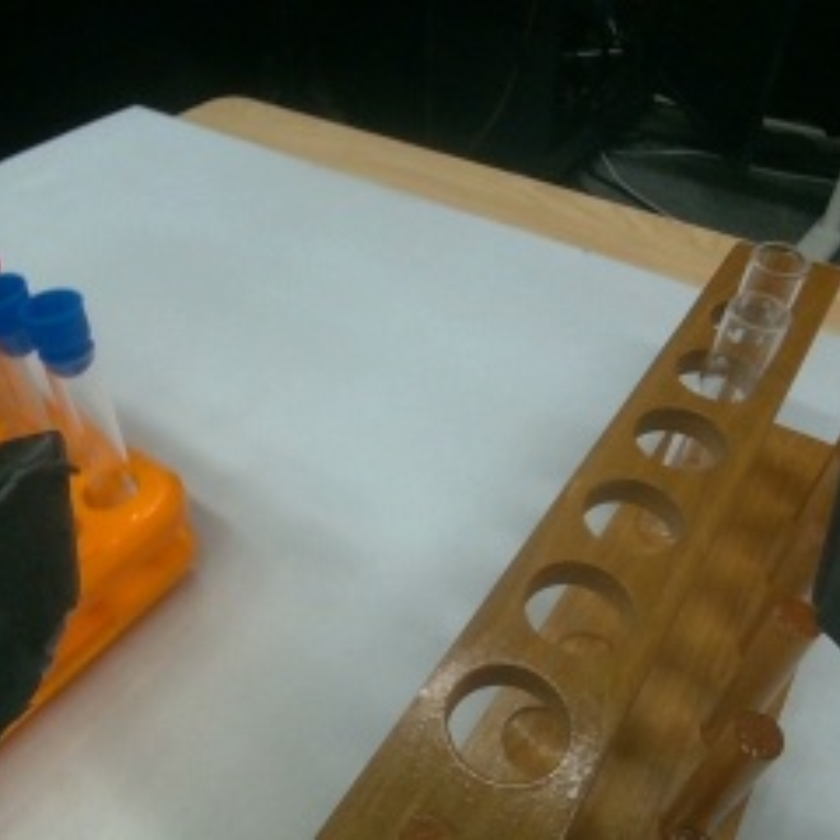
(1) Would the blue cap at (54, 323) be right of centre in a horizontally flipped copy of this image?
Solution: yes
(2) If this photo were printed and then turned round through a half circle, which side would the blue cap at (54, 323) be on, right or left?
Solution: right
